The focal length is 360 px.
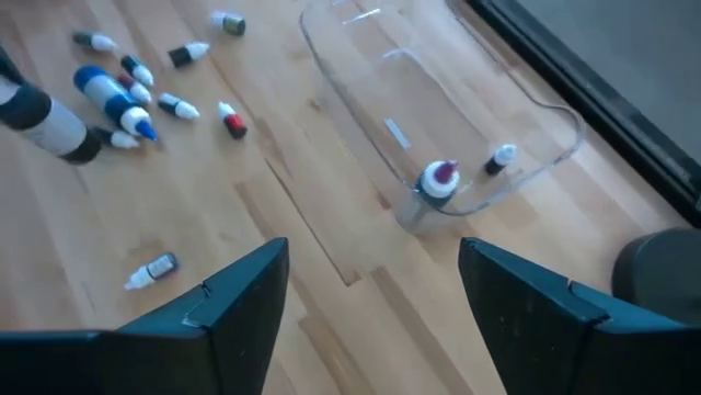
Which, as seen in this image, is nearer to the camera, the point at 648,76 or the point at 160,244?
the point at 160,244

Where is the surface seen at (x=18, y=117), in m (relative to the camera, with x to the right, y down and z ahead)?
(-0.223, -0.053, 0.239)

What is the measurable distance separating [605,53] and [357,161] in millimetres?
377

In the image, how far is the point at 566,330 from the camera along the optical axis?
6.3 cm

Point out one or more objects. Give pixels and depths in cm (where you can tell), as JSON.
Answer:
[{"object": "clear tub", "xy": [439, 99]}, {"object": "small dark-capped bottle", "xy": [501, 159], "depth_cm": 37.7}, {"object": "upright red-capped bottle", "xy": [439, 180], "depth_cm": 28.6}]

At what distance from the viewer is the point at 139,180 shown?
0.38m

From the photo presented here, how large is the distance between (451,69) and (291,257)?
1.022 feet

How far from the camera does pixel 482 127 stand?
16.93 inches

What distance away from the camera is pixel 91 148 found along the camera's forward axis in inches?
11.67

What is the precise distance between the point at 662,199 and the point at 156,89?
0.61 m

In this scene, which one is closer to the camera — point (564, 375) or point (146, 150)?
point (564, 375)

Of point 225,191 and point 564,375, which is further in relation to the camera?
point 225,191

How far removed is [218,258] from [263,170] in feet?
0.34

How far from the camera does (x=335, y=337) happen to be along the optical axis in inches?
13.15

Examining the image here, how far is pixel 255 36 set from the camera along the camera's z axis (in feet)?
1.52

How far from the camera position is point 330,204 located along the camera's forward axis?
383 millimetres

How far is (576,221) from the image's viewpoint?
1.286 feet

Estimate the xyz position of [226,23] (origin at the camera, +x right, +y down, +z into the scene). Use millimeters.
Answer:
(-156, -220, 454)
